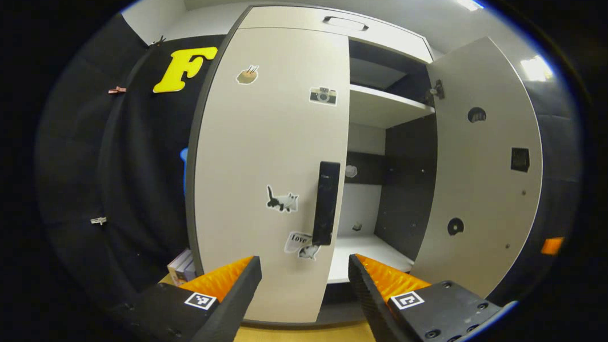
(1) Range to the shelves at (374, 244)? Report lengths in cm.
Solution: 52.4 centimetres
(2) please estimate depth for the black vertical handle at (326, 202)
Report lengths in cm.
Solution: 25.9 centimetres
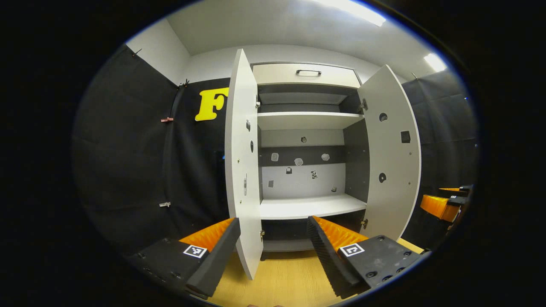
(3) Range to pixel (214, 178)? Report lengths in cm.
Solution: 79.9 centimetres
(4) please estimate depth for pixel (356, 207)
Report lengths in cm.
Solution: 47.4 centimetres
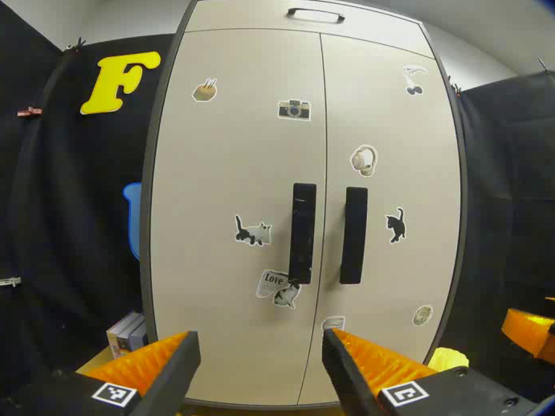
(5) Range to pixel (156, 127)? Report lengths in cm.
Solution: 34.7 centimetres
(6) please estimate depth for the tall beige shoe cabinet at (238, 307)
Report lengths in cm.
Solution: 35.4 centimetres
